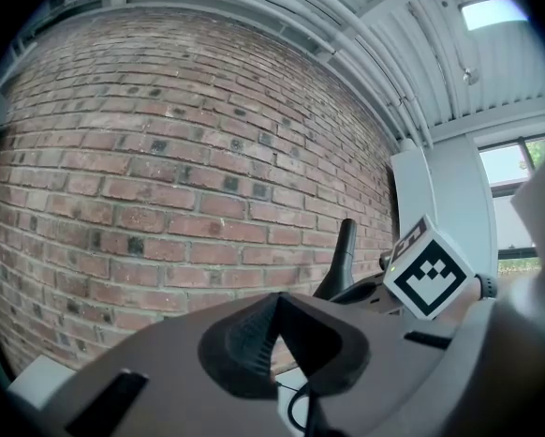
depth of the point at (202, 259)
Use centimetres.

About 29.5 cm from the camera.

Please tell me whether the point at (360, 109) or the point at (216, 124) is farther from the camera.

The point at (360, 109), by depth.

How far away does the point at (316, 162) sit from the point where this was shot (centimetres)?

I'd estimate 51.1 cm.

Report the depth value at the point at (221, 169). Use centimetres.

I'd say 33.9 cm.

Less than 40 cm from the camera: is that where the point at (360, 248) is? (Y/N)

N

